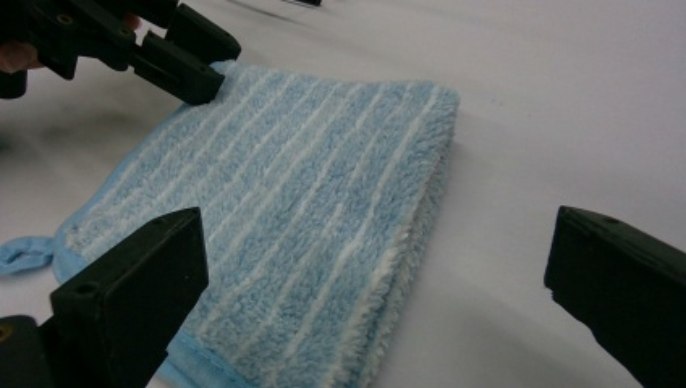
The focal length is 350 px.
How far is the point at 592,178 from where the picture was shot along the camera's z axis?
0.150 m

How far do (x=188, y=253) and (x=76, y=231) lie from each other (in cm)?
13.3

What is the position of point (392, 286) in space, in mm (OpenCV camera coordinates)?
(19, 35, 132)

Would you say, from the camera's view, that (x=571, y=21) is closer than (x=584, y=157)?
No

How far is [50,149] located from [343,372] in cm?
23.6

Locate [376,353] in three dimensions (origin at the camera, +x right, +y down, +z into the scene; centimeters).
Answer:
(1.2, 5.6, 12.2)

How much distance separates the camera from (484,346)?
119 mm

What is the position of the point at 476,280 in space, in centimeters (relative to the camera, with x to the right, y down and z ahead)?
(5.1, 3.3, 13.3)

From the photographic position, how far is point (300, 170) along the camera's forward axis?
6.55 inches

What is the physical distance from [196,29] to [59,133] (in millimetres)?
124

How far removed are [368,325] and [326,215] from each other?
48mm

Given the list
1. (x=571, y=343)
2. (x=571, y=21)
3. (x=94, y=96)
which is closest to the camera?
(x=571, y=343)

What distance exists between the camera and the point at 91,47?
0.534 ft

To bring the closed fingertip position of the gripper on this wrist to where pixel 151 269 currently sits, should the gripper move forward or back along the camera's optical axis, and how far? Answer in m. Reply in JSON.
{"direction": "back", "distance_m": 0.044}

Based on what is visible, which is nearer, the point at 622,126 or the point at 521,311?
the point at 521,311

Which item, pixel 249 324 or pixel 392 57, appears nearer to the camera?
pixel 249 324

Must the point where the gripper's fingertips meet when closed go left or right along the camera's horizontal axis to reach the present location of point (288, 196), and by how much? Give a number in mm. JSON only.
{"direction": "left", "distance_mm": 33}

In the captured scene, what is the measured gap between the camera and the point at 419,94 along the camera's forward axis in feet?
0.565

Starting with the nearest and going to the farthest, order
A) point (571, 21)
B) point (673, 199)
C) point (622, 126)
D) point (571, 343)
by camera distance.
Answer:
point (571, 343), point (673, 199), point (622, 126), point (571, 21)

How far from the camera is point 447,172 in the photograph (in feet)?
0.534

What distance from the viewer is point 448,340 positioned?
0.122m

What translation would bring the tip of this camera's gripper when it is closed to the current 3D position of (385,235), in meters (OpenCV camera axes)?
(0.009, 0.010, 0.029)

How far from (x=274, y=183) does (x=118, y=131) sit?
132 mm

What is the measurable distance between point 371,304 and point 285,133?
0.322 feet

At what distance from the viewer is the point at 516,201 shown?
0.150 m

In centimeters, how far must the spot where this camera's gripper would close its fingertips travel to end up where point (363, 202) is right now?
3.8

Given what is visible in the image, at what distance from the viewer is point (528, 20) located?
22.3 centimetres
